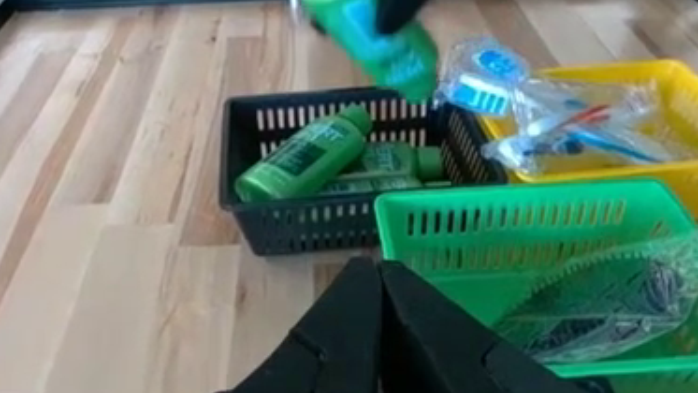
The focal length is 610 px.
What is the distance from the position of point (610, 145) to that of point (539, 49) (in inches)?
9.02

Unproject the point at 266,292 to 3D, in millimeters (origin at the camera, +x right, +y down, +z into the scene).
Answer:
(-47, 55, 344)

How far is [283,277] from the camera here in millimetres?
352

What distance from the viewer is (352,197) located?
33.3 centimetres

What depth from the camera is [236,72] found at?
53.9 centimetres

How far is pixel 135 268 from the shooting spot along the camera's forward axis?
358 mm

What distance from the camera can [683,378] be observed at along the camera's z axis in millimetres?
262

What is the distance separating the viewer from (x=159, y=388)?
29.6 centimetres

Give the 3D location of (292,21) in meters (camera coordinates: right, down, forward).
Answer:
(-0.058, -0.179, 0.618)

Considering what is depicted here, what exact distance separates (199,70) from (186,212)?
19.5cm

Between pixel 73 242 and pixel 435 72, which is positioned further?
pixel 73 242

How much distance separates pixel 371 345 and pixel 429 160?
335mm

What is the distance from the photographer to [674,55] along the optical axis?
21.78 inches

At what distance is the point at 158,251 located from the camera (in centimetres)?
36.9

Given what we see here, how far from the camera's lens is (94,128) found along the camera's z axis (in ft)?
1.547

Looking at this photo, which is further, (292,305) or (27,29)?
(27,29)

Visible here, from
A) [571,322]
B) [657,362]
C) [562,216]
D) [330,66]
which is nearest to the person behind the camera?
[657,362]

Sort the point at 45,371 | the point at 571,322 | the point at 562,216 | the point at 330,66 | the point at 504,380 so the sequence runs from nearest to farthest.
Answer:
1. the point at 504,380
2. the point at 571,322
3. the point at 45,371
4. the point at 562,216
5. the point at 330,66

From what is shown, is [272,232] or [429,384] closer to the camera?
[429,384]

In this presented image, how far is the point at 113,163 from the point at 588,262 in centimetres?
32.5

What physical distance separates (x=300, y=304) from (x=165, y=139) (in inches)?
7.73

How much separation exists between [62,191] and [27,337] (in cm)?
12.5

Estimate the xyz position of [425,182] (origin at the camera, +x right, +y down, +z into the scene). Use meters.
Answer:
(0.049, -0.009, 0.399)
